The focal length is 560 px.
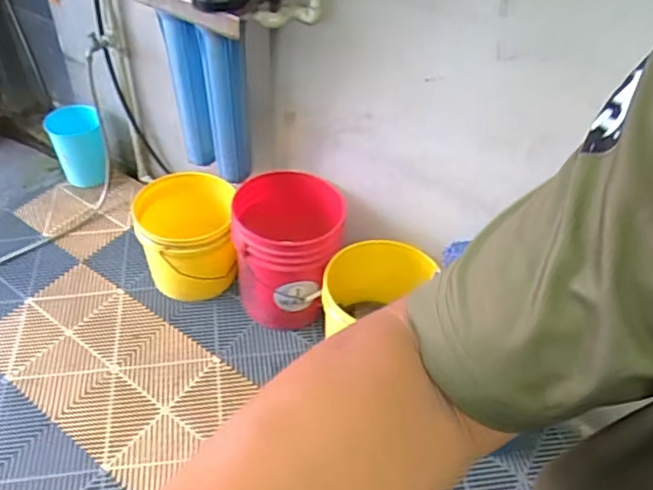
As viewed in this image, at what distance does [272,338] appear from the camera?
1632 millimetres

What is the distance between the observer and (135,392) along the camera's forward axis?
1.478 meters

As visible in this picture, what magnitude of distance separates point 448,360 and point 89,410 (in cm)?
140.2

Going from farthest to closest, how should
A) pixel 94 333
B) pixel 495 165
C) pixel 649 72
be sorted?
1. pixel 94 333
2. pixel 495 165
3. pixel 649 72

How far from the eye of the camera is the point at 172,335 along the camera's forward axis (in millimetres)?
1618

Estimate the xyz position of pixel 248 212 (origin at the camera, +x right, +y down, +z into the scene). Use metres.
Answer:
(-0.205, -0.085, 1.461)

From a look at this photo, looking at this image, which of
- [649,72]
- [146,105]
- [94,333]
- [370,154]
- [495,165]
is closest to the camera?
[649,72]

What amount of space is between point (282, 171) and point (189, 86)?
351 millimetres

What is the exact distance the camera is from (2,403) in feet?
4.709

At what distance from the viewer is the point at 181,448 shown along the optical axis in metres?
1.394

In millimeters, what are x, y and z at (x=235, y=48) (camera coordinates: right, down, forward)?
(-231, -496, 1408)

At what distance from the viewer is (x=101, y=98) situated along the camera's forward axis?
6.619 feet

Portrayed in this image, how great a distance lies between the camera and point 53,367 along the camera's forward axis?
1530 millimetres

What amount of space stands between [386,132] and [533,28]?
14.25 inches

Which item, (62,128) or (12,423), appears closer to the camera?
(12,423)

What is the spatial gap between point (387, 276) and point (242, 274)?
37.9 centimetres

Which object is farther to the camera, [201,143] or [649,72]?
[201,143]

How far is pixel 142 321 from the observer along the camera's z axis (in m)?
1.658

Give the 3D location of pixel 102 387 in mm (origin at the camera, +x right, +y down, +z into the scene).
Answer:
(-602, 385, 1475)

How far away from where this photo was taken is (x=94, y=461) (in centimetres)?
133.5

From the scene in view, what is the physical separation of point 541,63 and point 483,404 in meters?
1.007

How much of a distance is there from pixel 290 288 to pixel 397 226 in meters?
0.330

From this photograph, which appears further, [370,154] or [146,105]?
[146,105]
